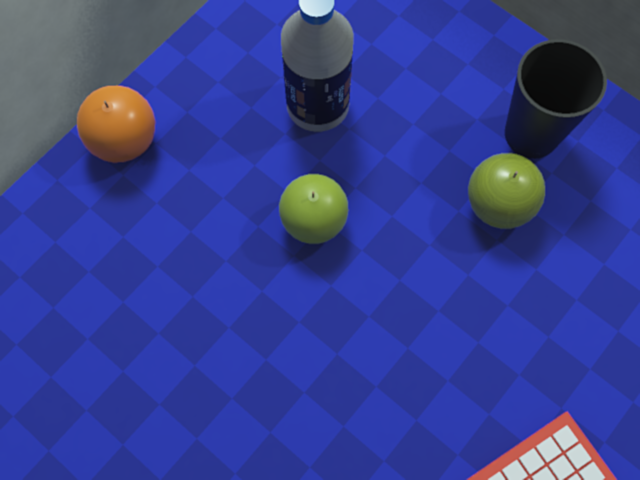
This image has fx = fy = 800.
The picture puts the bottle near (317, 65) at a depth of 29 inches.
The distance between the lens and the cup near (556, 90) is 32 inches.
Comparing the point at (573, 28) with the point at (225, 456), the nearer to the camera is the point at (225, 456).
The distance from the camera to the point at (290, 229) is 30 inches.
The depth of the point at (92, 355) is 30 inches.
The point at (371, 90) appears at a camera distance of 34 inches.
